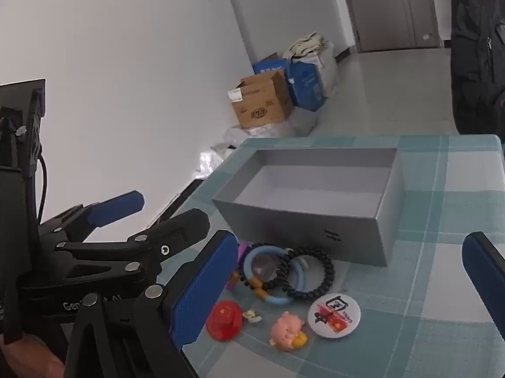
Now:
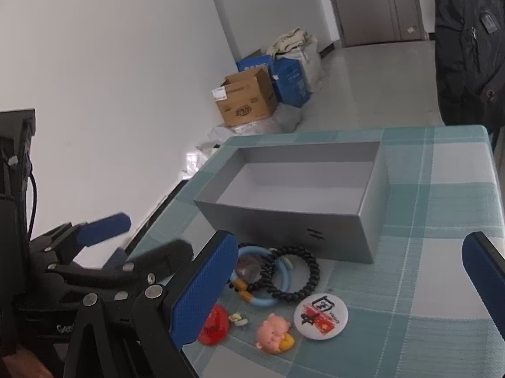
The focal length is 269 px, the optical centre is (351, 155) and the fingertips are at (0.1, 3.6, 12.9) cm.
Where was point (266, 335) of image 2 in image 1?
[281, 332]
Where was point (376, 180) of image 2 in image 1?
[392, 186]
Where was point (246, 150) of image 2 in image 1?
[264, 152]
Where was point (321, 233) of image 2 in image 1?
[338, 235]
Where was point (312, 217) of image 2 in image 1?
[329, 219]
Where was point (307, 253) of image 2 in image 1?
[323, 255]
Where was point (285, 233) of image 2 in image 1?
[302, 234]
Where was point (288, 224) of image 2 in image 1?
[305, 226]
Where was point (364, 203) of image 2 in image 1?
[381, 207]
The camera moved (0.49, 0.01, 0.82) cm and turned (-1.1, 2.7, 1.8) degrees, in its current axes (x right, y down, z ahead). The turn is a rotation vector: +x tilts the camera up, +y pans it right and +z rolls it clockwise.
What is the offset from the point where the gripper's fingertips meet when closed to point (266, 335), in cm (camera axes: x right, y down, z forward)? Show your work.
Same point in image 1: (281, 332)
Lens distortion: too large to triangulate
Depth by eye ≈ 15.4 cm
Right of the camera ≈ -6.1 cm
Down from the camera ≈ 13.0 cm
Offset = (right, down, depth) - fingertips = (-6.1, 13.0, 15.4) - (0.1, 3.6, 12.9) = (-6.2, 9.4, 2.5) cm
If I closed now, would that point be between the fingertips? no
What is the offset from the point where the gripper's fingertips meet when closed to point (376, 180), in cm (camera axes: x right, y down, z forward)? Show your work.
Same point in image 1: (392, 186)
Lens distortion: small
With the camera's turn undone = (392, 186) rotated by (1.1, -2.7, -1.8) degrees = (380, 180)
Shift in x = 380 - 376 = 4 px, too small to triangulate
Depth by eye ≈ 22.7 cm
Right of the camera = (x - centre x) · depth / focal length = (376 - 351) · 22.7 / 269 = 2.1 cm
Down from the camera = (y - centre y) · depth / focal length = (180 - 155) · 22.7 / 269 = 2.1 cm
Offset = (right, down, depth) - fingertips = (2.1, 2.1, 22.7) - (0.1, 3.6, 12.9) = (2.0, -1.5, 9.8) cm
If I closed now, would that point be between the fingertips? no
